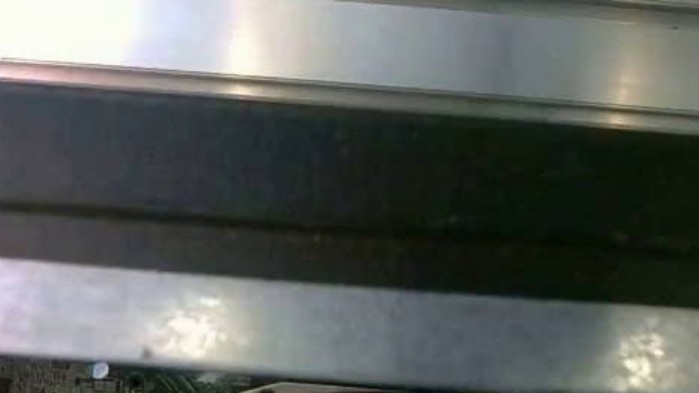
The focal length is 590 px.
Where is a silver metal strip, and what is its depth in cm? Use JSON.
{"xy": [310, 332], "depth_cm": 13.1}
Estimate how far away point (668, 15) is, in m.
0.221
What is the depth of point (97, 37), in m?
0.218
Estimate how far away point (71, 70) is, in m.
0.217
